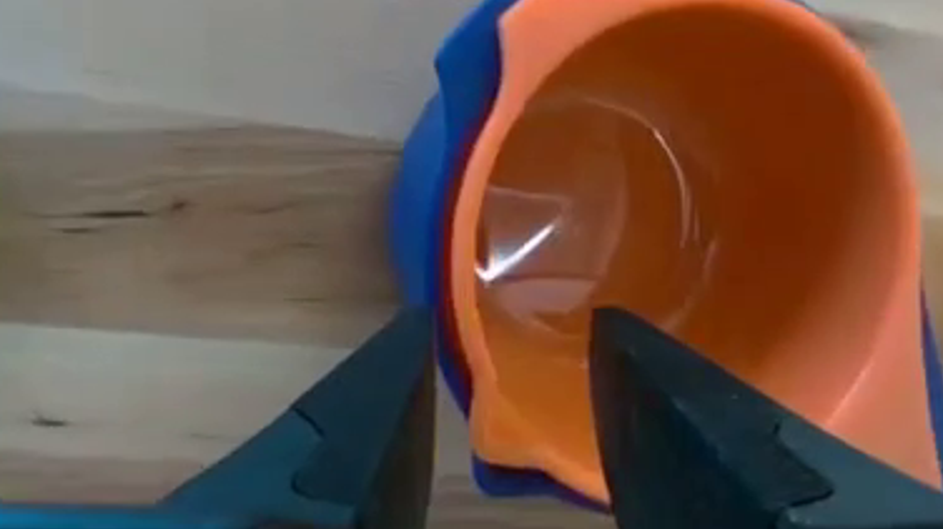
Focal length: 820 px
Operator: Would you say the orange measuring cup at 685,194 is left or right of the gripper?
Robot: Right
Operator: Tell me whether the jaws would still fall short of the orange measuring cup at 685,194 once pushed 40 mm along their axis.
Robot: Yes
